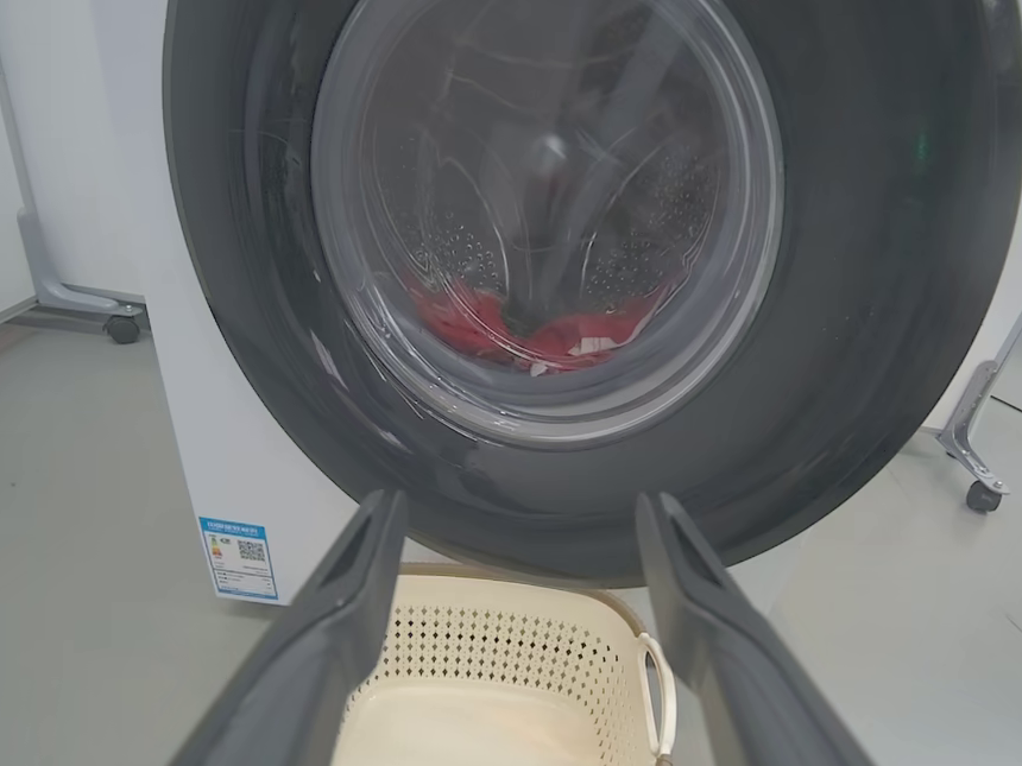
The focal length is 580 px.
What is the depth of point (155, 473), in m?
0.726
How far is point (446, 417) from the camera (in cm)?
42.8
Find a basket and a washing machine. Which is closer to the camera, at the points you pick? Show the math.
Basket: at (502, 745), depth ≈ 52.3 cm
Washing machine: at (571, 240), depth ≈ 42.1 cm
Depths: 42.1 < 52.3
Closer: washing machine
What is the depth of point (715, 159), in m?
0.376
